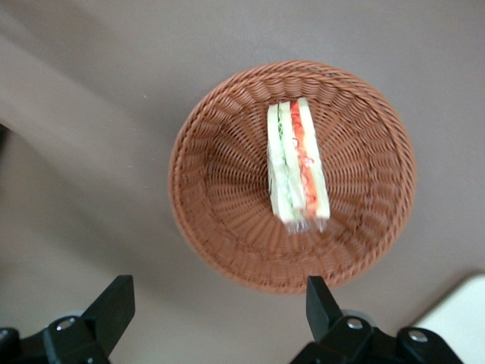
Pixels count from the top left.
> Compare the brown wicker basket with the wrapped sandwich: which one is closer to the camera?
The wrapped sandwich
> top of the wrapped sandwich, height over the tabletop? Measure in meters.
Approx. 0.135 m
